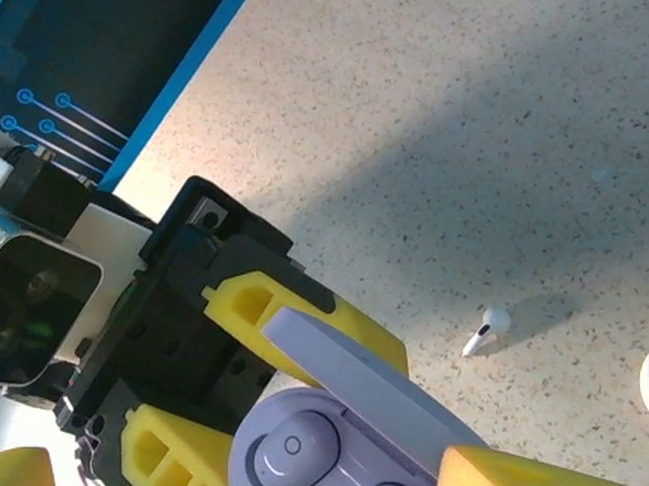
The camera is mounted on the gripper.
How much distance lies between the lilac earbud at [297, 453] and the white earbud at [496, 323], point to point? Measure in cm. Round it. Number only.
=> 22
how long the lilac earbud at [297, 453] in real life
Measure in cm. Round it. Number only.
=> 2
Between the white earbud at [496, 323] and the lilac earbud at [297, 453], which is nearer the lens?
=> lilac earbud
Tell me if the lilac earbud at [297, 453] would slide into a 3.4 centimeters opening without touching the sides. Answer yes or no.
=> yes
